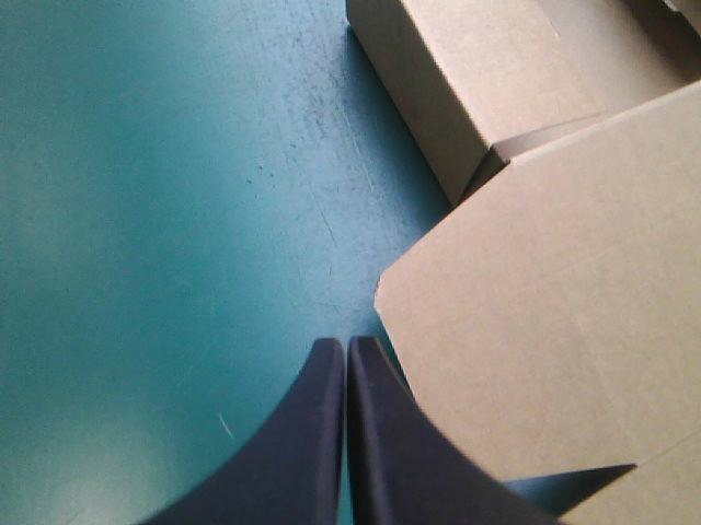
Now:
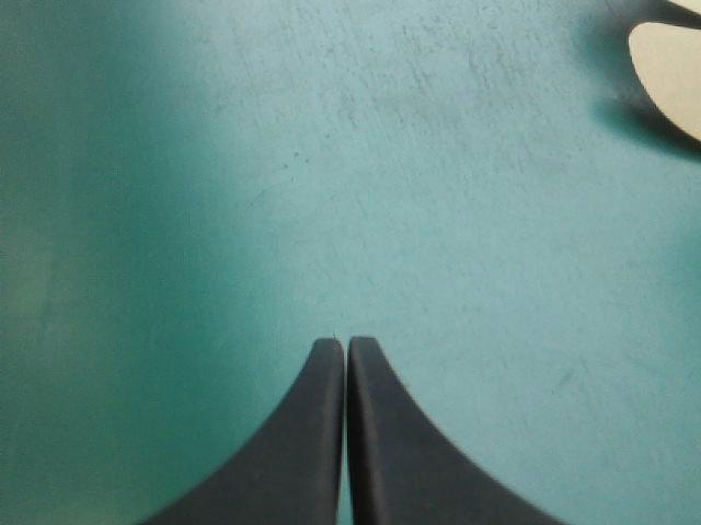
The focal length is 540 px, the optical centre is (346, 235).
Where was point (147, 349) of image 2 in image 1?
[109, 392]
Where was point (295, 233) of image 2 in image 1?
[258, 263]
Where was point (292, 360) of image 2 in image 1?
[255, 402]
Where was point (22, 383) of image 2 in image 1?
out of view
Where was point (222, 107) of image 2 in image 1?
[180, 114]
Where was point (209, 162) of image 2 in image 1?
[167, 180]
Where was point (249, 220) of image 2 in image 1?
[210, 248]
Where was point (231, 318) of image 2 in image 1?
[193, 358]
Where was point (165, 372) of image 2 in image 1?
[128, 416]
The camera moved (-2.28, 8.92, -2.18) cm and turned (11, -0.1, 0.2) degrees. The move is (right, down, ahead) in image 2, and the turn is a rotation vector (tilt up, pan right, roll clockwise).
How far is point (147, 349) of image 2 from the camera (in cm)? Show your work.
In image 1: (109, 392)
Lens distortion: small
Without the rotation = (109, 392) rotated by (-11, 0.1, -0.2) degrees = (92, 513)
Shift in y = 513 - 349 = 164 px
Pixels from centre = 513 - 235 = 278 px
Depth = (focal length × move down - pixels from centre × move ahead) / shift = (540 × 8.92 - 278 × (-2.18)) / 164 = (4816.8 - (-606.04)) / 164 = 5422.84 / 164 = 33.1 cm
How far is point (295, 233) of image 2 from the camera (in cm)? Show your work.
In image 1: (258, 263)
Lens distortion: small
Without the rotation = (258, 263) rotated by (-11, 0.1, -0.2) degrees = (257, 370)
Shift in y = 370 - 233 = 137 px
Pixels from centre = 370 - 235 = 135 px
Depth = (focal length × move down - pixels from centre × move ahead) / shift = (540 × 8.92 - 135 × (-2.18)) / 137 = (4816.8 - (-294.3)) / 137 = 5111.1 / 137 = 37.3 cm
